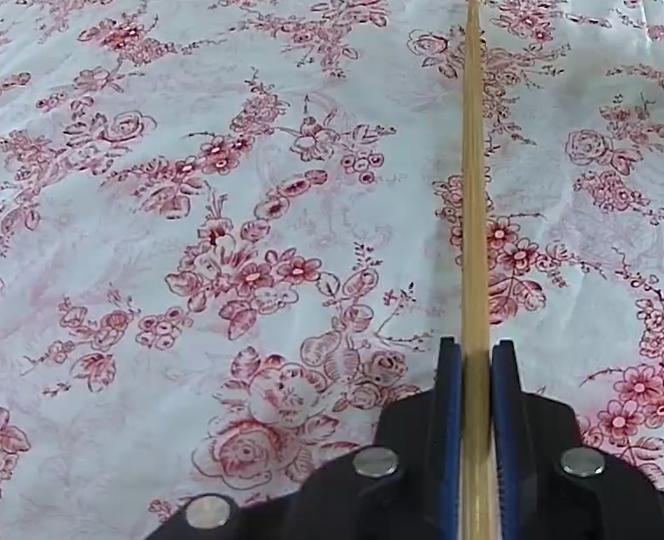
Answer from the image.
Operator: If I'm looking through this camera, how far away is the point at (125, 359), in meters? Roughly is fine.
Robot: 0.14 meters
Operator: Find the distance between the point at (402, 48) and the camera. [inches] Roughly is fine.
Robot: 8 inches
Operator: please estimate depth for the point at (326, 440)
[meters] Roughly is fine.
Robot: 0.12 meters
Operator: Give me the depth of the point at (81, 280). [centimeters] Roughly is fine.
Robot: 15 centimeters
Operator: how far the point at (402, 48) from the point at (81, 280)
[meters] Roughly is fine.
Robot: 0.15 meters
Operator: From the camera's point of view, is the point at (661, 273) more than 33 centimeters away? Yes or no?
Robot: no
